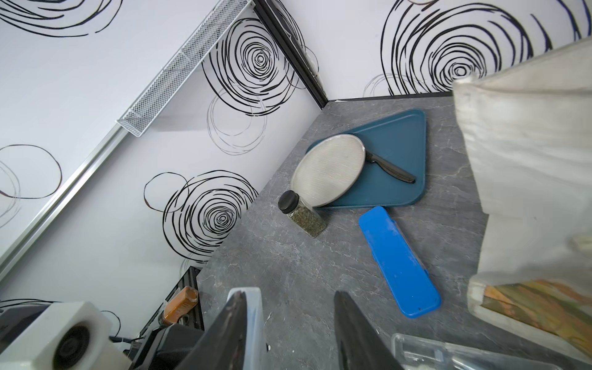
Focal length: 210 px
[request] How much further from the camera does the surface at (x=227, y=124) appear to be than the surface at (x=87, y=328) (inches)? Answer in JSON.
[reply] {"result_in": 21.1}
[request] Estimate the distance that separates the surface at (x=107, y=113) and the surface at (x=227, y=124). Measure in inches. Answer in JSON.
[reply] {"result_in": 11.4}
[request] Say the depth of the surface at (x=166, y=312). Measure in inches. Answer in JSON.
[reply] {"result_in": 21.9}
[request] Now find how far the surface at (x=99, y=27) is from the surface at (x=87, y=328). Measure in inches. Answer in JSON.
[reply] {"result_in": 24.5}
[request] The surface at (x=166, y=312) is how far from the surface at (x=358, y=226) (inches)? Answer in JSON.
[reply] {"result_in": 21.6}
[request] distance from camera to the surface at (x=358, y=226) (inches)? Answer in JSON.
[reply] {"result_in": 15.2}
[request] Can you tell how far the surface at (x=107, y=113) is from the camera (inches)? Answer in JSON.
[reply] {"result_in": 19.9}
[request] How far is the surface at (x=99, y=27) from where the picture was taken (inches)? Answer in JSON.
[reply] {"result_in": 18.4}
